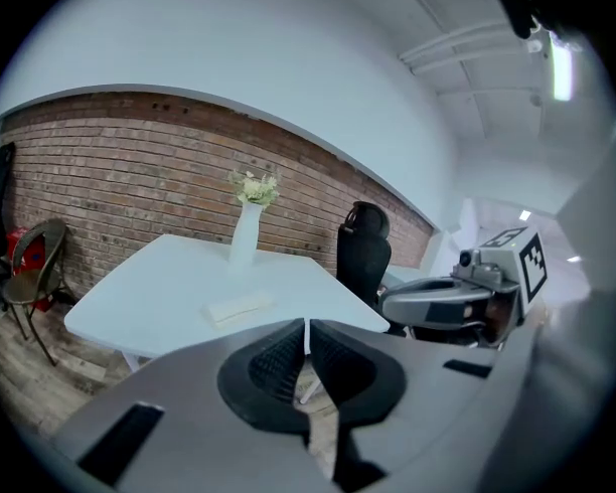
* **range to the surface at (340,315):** 42.6 centimetres.
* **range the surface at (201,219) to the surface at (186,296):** 59.4 centimetres.
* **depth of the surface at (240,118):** 64.4 centimetres.
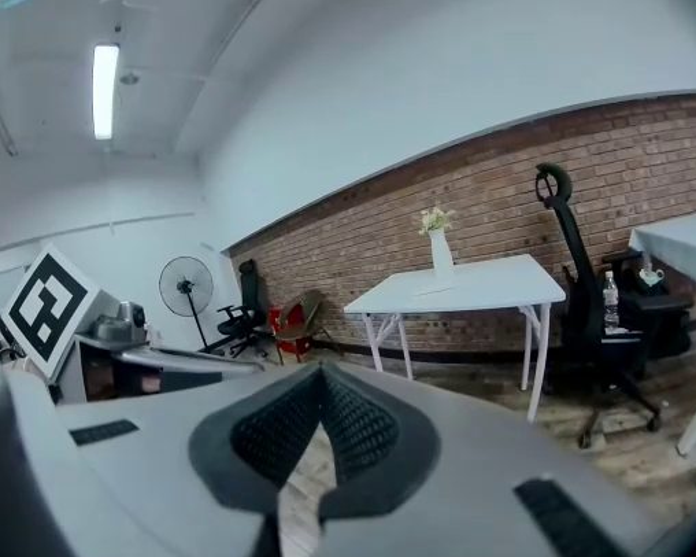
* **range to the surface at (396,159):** 117.6 centimetres.
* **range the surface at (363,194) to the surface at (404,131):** 54.8 centimetres.
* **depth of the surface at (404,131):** 108.8 centimetres.
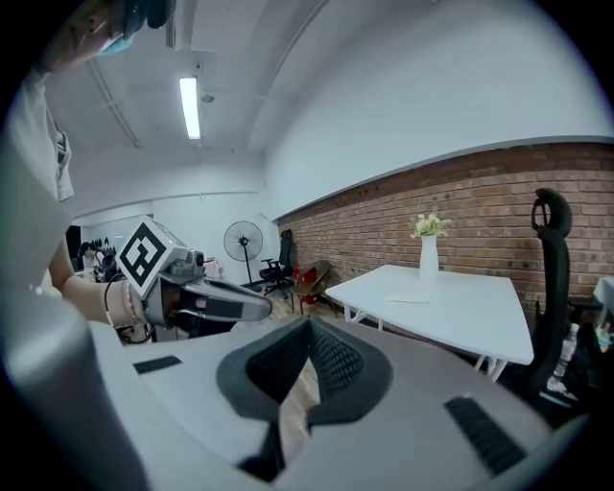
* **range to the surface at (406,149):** 76.1 centimetres.
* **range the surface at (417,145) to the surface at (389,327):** 151.4 centimetres.
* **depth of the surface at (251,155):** 313.1 centimetres.
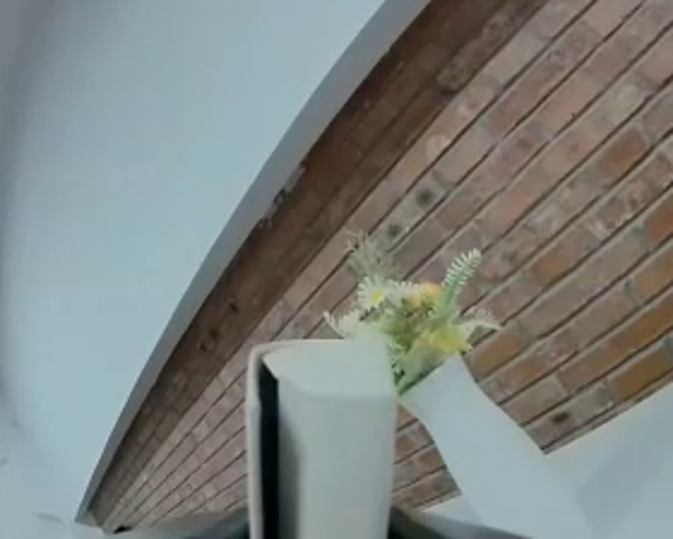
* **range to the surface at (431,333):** 31.9 centimetres.
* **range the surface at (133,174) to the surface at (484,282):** 90.0 centimetres.
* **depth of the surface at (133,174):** 90.5 centimetres.
